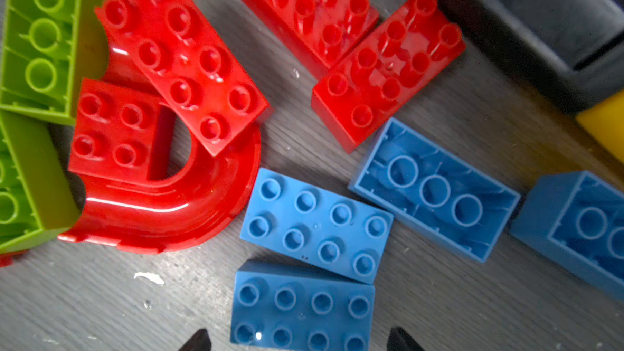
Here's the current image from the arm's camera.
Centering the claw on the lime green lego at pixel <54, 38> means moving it 111mm to the left and 104mm up.
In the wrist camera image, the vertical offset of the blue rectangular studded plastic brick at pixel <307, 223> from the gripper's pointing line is 35mm up.
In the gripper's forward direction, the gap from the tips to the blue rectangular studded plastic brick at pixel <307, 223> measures 28mm.
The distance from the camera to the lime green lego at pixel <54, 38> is 105mm.
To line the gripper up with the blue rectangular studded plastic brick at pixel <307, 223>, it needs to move 3mm to the right.
